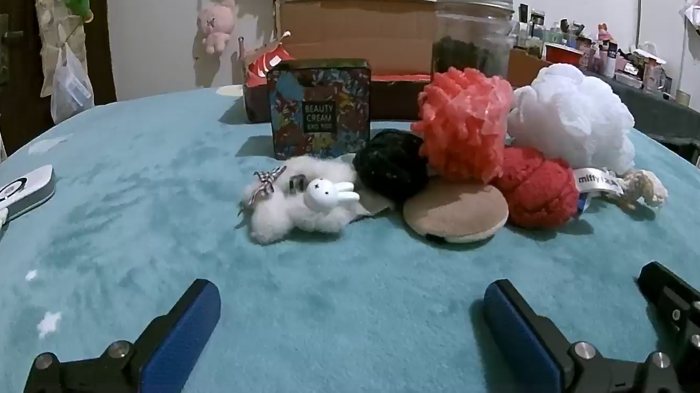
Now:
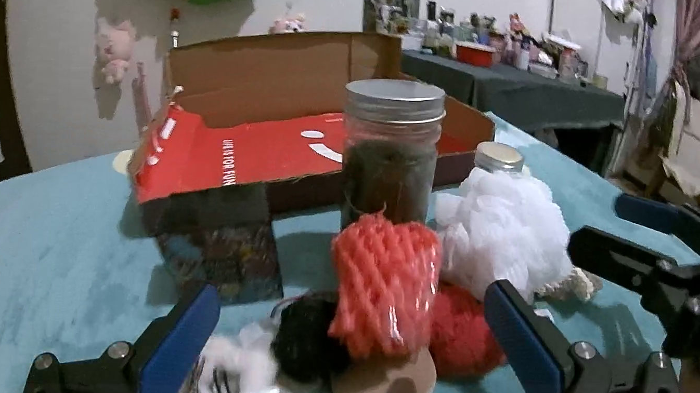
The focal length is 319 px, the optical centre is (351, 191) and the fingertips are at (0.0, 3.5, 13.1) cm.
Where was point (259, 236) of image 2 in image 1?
[358, 83]
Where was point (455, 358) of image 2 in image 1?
[527, 197]
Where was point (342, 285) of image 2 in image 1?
[426, 101]
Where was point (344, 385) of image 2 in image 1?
[416, 204]
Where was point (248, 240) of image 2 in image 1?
[348, 85]
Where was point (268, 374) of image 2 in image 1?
[346, 175]
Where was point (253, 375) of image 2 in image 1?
[331, 175]
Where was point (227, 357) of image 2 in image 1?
[308, 166]
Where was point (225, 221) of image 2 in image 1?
[332, 65]
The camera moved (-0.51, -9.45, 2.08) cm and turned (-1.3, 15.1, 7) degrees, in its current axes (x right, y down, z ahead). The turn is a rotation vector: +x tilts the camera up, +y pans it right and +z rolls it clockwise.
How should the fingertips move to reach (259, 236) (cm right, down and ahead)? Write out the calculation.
Match in image 1: (358, 83)
Lens distortion: small
Without the rotation = (358, 83) rotated by (1.3, -15.1, -7) degrees = (258, 76)
Shift in y = 76 - 236 = -160 px
Pixels from centre = 76 - 191 = -115 px
Depth = (focal length * move down - pixels from centre * move ahead) / shift = (319 * (-9.45) - (-115) * 2.08) / (-160) = (-3014.55 - (-239.2)) / (-160) = -2775.35 / (-160) = 17.3 cm
Right of the camera ~ -5.2 cm
Down from the camera ~ 2.6 cm
Offset = (right, down, depth) - fingertips = (-5.2, 2.6, 17.3) - (0.0, 3.5, 13.1) = (-5.2, -0.9, 4.2) cm
Between the fingers? no
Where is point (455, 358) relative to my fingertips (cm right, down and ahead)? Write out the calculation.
Match in image 1: (527, 197)
Lens distortion: too large to triangulate
Depth ~ 14.1 cm
Right of the camera ~ 5.3 cm
Down from the camera ~ 8.5 cm
Offset = (right, down, depth) - fingertips = (5.3, 8.5, 14.1) - (0.0, 3.5, 13.1) = (5.3, 5.0, 1.0) cm
Between the fingers? no
